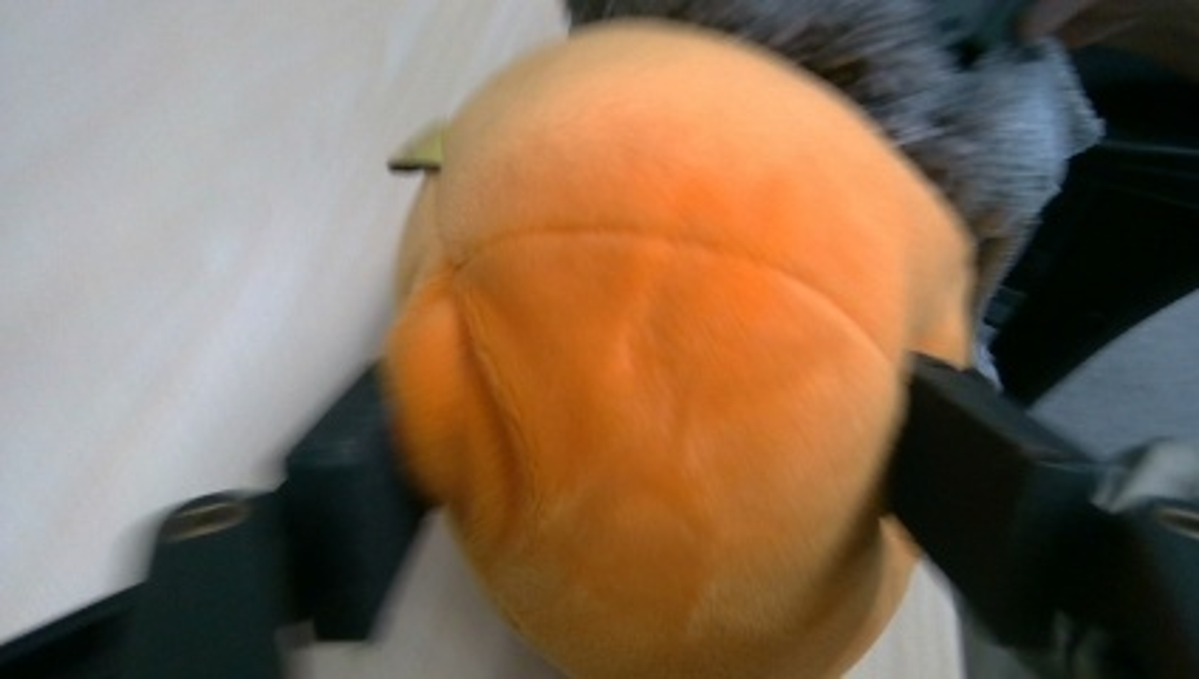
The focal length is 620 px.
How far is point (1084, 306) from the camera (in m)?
0.387
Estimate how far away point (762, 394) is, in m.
0.070
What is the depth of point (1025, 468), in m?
0.064
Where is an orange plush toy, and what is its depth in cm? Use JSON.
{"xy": [685, 267], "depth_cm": 7.0}
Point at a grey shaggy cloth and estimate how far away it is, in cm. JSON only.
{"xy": [988, 120], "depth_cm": 11.5}
